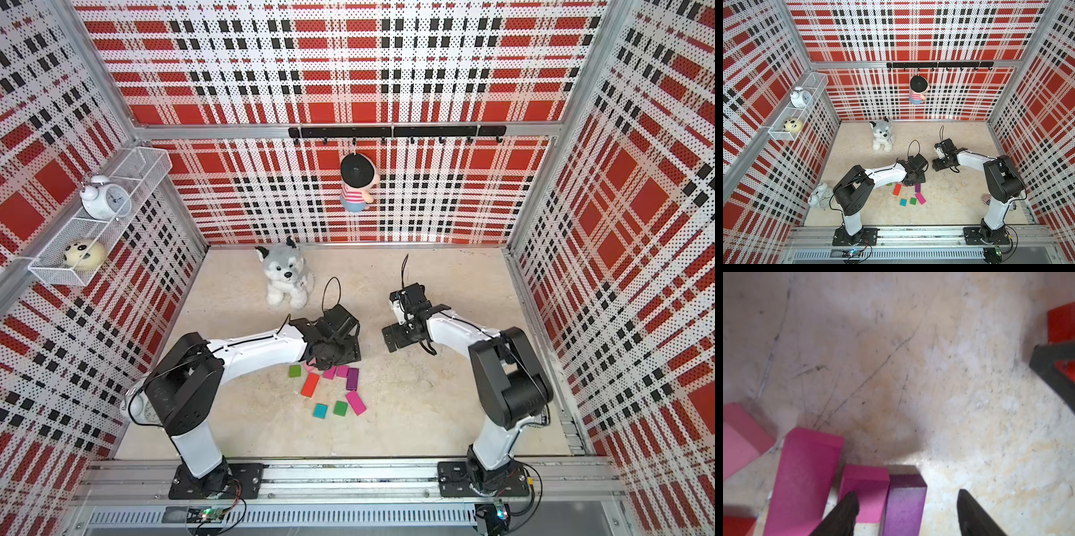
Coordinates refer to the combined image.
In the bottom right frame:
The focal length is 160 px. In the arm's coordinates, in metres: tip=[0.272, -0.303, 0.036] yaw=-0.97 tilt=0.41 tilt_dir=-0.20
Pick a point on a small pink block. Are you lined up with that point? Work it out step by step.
Small pink block: pixel (866, 489)
Going straight down, the gripper lands at: (899, 483)
Error right in the image: about -0.022 m
Error up in the image: about 0.003 m
Image right, in the arm's axes = (cos(yaw), sin(yaw)) = (cos(-0.97), sin(-0.97)) = (0.565, -0.825)
Image up, in the arm's axes = (-sin(yaw), cos(yaw)) = (0.825, 0.565)
Move = error right * image right + error up * image up = -0.022 * (0.565, -0.825) + 0.003 * (0.825, 0.565) = (-0.010, 0.020) m
Target = tip + move = (0.272, -0.303) + (-0.010, 0.020) = (0.262, -0.283) m
Distance to move = sqrt((-0.010)^2 + 0.020^2) = 0.022 m
Lined up (within 0.02 m)? 0.022 >= 0.02, so no
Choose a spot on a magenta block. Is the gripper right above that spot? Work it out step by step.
Magenta block: pixel (801, 484)
Going straight down, the gripper lands at: (899, 483)
Error right in the image: about -0.057 m
Error up in the image: about 0.014 m
Image right, in the arm's axes = (cos(yaw), sin(yaw)) = (cos(-0.97), sin(-0.97)) = (0.565, -0.825)
Image up, in the arm's axes = (-sin(yaw), cos(yaw)) = (0.825, 0.565)
Move = error right * image right + error up * image up = -0.057 * (0.565, -0.825) + 0.014 * (0.825, 0.565) = (-0.021, 0.055) m
Target = tip + move = (0.272, -0.303) + (-0.021, 0.055) = (0.251, -0.248) m
Distance to move = sqrt((-0.021)^2 + 0.055^2) = 0.059 m
Lined up (within 0.02 m)? 0.059 >= 0.02, so no
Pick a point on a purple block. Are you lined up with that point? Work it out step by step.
Purple block: pixel (903, 513)
Going straight down, the gripper lands at: (899, 483)
Error right in the image: about 0.002 m
Error up in the image: about -0.021 m
Image right, in the arm's axes = (cos(yaw), sin(yaw)) = (cos(-0.97), sin(-0.97)) = (0.565, -0.825)
Image up, in the arm's axes = (-sin(yaw), cos(yaw)) = (0.825, 0.565)
Move = error right * image right + error up * image up = 0.002 * (0.565, -0.825) + (-0.021) * (0.825, 0.565) = (-0.016, -0.014) m
Target = tip + move = (0.272, -0.303) + (-0.016, -0.014) = (0.256, -0.317) m
Distance to move = sqrt((-0.016)^2 + (-0.014)^2) = 0.021 m
Lined up (within 0.02 m)? 0.021 >= 0.02, so no
